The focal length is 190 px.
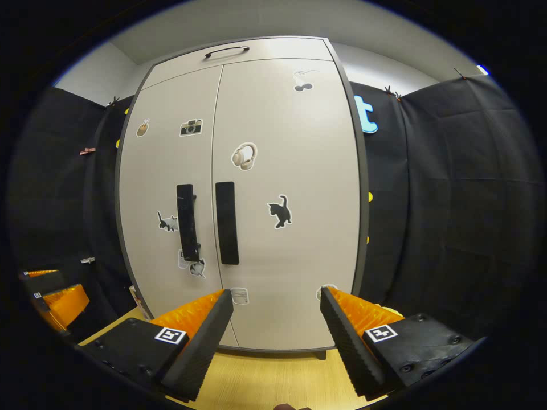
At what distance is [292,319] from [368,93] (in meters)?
1.195

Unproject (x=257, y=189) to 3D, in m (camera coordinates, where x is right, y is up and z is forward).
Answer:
(-0.027, 0.029, 0.297)

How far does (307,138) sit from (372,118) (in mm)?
758

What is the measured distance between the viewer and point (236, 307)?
0.323 metres

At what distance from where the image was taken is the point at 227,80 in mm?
284

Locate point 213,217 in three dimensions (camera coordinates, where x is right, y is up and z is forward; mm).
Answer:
(-106, -25, 308)

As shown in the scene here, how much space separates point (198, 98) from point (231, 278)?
41.8cm

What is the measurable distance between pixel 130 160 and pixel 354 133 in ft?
1.603

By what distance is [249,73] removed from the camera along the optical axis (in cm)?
28.0

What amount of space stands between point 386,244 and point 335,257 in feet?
2.300

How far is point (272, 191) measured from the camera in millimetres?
295

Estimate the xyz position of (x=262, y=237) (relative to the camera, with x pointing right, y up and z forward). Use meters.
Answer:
(-0.019, -0.062, 0.303)

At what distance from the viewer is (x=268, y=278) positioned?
0.310 m

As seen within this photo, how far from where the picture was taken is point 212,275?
0.319 m

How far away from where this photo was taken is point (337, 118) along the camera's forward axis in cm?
27.6

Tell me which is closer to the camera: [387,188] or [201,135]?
[201,135]

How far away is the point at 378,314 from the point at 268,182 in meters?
0.256

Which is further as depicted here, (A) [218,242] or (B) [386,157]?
(B) [386,157]

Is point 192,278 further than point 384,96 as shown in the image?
No

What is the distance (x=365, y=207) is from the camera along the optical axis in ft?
0.925

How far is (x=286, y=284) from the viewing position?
1.009 ft
